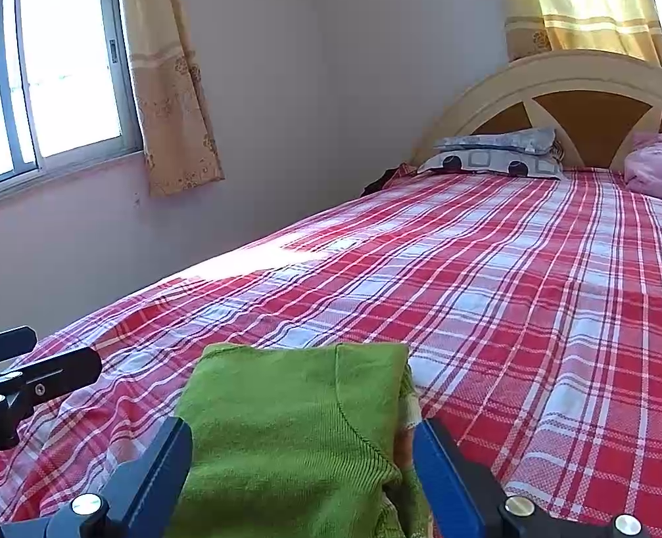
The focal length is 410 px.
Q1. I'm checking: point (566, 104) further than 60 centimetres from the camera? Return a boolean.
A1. true

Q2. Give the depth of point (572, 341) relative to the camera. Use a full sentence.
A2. Point (572, 341) is at a depth of 39 centimetres.

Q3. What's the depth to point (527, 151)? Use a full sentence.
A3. The distance from the camera to point (527, 151) is 136 centimetres.

